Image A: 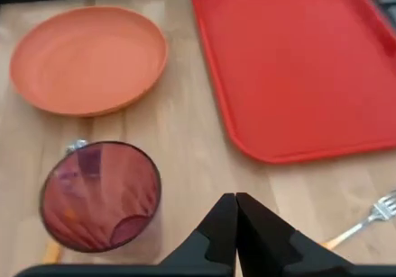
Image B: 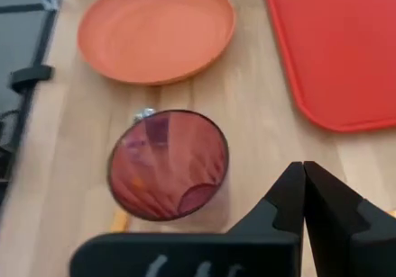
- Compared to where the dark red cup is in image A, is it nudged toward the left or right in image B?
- right
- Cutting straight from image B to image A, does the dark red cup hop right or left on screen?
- left
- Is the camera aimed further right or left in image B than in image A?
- left
